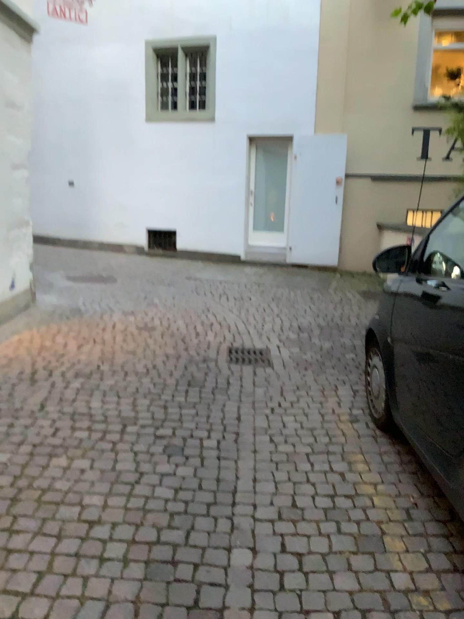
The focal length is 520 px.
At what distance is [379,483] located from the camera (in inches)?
95.8

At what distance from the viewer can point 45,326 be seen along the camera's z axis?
187 inches

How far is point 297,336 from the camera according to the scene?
16.1ft

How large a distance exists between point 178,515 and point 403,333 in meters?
1.25

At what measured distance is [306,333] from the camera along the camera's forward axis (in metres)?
4.99

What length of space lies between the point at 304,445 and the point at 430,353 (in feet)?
3.33

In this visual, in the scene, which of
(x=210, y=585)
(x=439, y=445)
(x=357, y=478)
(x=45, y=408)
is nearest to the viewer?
(x=210, y=585)

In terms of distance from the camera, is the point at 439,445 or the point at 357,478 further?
the point at 357,478

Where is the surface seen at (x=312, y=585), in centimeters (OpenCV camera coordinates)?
(29, 100, 183)

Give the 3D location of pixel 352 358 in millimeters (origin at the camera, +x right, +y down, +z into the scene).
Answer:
(1013, 458, 4293)

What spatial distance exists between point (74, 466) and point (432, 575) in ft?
5.29

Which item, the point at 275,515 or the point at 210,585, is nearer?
the point at 210,585

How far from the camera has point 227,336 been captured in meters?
4.80

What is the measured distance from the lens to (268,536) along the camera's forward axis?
81.6 inches

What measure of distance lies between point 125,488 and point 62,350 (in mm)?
2055

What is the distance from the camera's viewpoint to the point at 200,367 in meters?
3.95

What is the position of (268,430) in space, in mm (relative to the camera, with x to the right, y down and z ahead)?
(215, 739, 2988)

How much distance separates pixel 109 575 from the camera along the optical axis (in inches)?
71.7

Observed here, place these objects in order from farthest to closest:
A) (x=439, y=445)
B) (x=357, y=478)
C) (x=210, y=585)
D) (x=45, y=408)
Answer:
1. (x=45, y=408)
2. (x=357, y=478)
3. (x=439, y=445)
4. (x=210, y=585)

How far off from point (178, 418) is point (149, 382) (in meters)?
0.60

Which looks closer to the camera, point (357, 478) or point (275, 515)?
point (275, 515)

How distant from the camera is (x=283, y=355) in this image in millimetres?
4324

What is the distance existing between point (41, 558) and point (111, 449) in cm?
80
